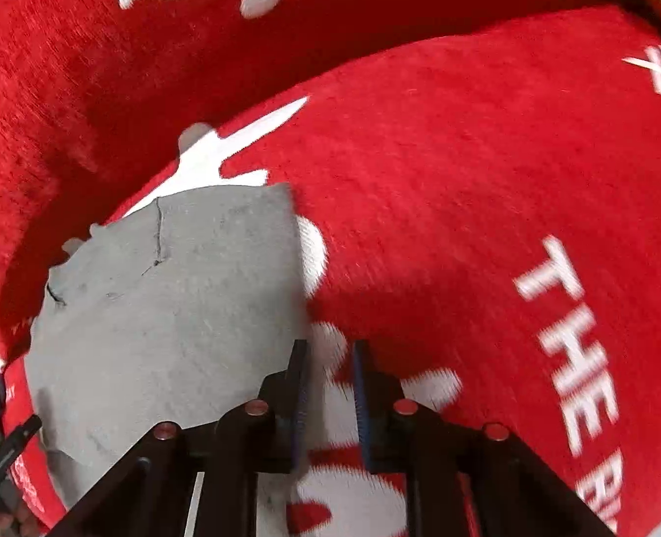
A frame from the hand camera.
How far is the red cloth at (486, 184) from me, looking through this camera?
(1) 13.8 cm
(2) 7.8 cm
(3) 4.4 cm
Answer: 1
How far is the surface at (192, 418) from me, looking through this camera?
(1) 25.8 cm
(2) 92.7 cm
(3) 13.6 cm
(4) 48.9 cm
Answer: 3
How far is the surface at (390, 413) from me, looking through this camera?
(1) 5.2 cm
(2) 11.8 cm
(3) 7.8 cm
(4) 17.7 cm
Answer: 3
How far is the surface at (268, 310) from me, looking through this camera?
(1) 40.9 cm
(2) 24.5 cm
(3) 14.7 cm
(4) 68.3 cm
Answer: 3
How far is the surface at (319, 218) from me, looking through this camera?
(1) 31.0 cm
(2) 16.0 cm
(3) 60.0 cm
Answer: 2
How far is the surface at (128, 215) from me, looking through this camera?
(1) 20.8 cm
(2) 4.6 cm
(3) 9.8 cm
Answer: 1
